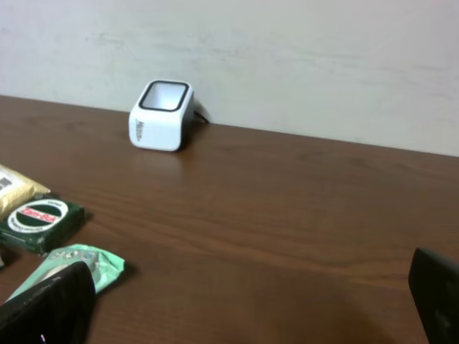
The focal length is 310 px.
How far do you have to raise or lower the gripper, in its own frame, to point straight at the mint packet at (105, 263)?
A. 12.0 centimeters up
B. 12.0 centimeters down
B
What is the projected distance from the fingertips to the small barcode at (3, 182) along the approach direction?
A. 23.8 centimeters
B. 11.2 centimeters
A
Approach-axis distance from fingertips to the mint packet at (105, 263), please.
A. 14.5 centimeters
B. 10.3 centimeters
A
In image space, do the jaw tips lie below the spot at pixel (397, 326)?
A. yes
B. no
B
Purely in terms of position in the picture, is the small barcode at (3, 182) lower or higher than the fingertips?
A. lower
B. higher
B
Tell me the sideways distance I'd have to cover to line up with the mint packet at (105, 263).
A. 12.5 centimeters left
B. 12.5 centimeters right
A
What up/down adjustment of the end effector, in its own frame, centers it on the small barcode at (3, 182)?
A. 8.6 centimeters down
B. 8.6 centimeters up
A
